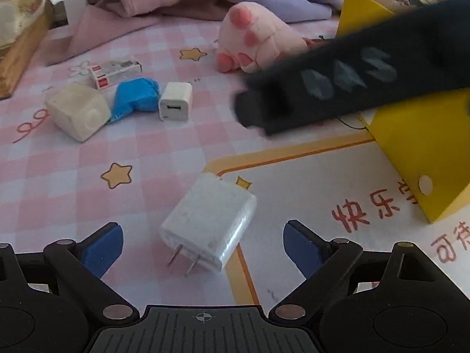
If the goal is to get the yellow box at (429, 151) nearer the photo's vertical midline, should I tap its right or left side?
Answer:
Right
With sorted(objs, key=lambda o: -o.x), would the small red-and-white box at (114, 74) appear after or before a detection at the image's centre column?
Answer:
After
